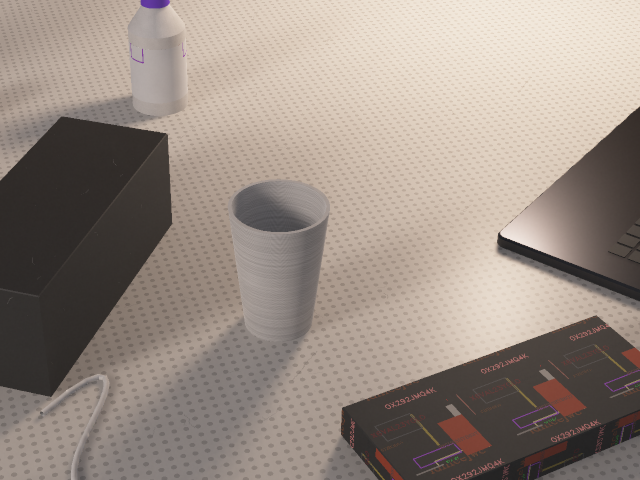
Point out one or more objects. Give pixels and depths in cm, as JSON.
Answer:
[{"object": "box", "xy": [74, 241], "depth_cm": 99.0}]

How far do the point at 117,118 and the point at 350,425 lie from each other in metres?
0.547

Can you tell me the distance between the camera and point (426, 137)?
1335 millimetres

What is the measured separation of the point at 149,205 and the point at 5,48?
0.466 meters

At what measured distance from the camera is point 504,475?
0.900 m

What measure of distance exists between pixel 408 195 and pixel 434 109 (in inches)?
7.11

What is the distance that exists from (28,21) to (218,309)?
628 mm

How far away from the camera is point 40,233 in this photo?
3.275 feet

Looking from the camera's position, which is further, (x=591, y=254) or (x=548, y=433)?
(x=591, y=254)

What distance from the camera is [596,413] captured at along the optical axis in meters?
0.942

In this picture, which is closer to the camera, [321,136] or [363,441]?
[363,441]

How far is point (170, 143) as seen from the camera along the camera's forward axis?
131.3 centimetres

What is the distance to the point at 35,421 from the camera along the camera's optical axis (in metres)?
0.962

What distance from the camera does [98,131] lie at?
1134 mm

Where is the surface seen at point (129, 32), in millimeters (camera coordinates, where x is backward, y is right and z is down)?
(-1324, -197, -214)

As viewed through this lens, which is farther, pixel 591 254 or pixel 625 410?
pixel 591 254

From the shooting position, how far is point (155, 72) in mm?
1332

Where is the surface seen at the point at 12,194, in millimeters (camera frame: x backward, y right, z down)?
(-1044, -251, -37)
